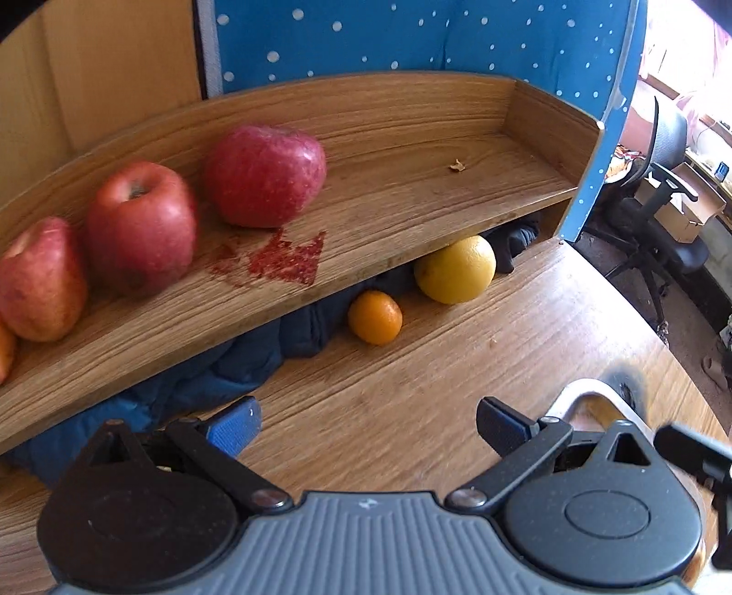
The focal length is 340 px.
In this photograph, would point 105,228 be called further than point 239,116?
No

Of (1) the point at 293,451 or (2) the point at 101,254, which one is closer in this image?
(2) the point at 101,254

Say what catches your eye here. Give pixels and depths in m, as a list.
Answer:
- shelf (389, 183): 0.225 m
- large yellow citrus (455, 269): 0.220 m
- dark blue cloth (220, 371): 0.185 m

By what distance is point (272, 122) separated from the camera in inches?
7.30

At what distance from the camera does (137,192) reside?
0.127m

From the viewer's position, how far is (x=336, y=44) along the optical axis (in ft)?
0.559

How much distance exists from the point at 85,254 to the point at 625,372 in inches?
15.15

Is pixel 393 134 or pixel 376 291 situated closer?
pixel 376 291

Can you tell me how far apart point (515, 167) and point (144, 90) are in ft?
0.964

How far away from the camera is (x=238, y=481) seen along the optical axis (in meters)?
0.065

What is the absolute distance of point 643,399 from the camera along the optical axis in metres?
0.210

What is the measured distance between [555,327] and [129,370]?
292 mm

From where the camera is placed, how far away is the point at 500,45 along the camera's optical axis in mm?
229

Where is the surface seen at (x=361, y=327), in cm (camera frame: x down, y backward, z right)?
(0.6, -21.3, -0.4)

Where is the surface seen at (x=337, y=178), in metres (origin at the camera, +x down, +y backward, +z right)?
(-0.096, -0.223, -0.022)

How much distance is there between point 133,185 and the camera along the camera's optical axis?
127 millimetres

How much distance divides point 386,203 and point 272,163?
3.34 inches

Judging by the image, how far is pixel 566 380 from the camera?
221 millimetres
